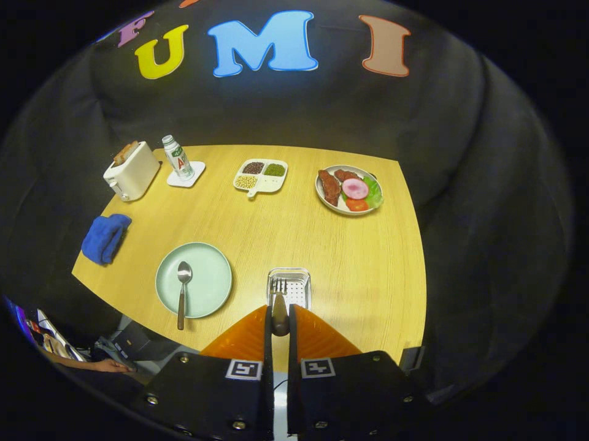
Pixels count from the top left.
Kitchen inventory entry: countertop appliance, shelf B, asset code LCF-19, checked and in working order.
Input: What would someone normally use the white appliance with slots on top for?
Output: It is used to toast slices of bread.
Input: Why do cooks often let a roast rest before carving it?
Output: Resting helps the meat hold on to its juices when it is cut.
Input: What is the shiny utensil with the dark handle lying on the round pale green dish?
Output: Spoon
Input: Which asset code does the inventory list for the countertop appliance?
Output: LCF-19
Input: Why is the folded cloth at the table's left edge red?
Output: It's actually blue.
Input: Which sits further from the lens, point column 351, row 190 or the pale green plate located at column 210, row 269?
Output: Farther: point column 351, row 190
